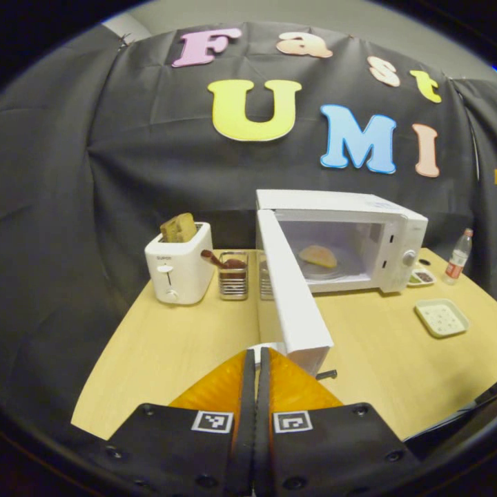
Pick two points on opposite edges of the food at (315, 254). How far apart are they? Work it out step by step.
Physical size ≈ 10.9 cm
Edge pixels: (302, 250), (337, 262)
Size in the image = √((337 - 302)² + (262 - 250)²) = 37 px
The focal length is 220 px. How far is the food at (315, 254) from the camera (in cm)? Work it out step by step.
Depth = focal length × physical size / size in the image = 220 × 10.9 / 37 = 64.8 cm
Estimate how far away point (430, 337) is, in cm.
38.3
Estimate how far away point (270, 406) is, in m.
0.072
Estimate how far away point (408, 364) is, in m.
0.327
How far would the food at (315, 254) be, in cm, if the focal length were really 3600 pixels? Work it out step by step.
Depth = focal length × physical size / size in the image = 3600 × 10.9 / 37 = 1060.5 cm
